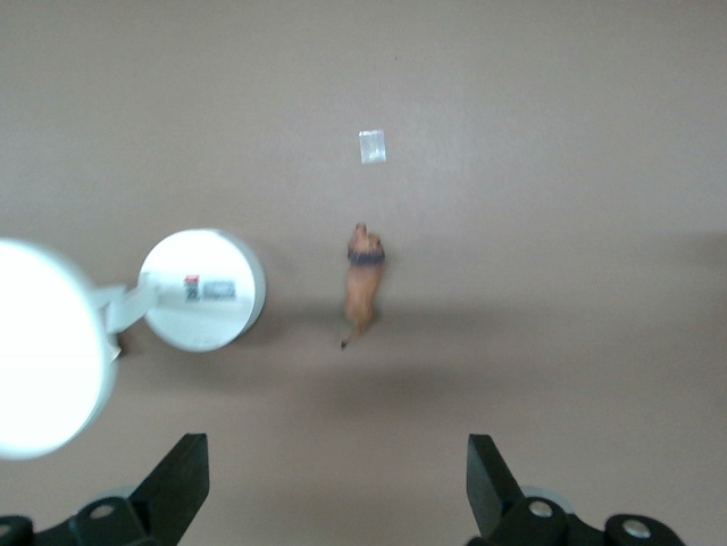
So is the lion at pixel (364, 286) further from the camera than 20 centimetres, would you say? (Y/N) Y
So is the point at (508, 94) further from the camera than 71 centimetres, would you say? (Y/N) N
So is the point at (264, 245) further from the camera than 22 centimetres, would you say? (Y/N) Y
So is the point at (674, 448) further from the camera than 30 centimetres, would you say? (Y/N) Y
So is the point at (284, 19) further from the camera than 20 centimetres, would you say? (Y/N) Y
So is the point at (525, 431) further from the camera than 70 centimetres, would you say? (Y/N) N
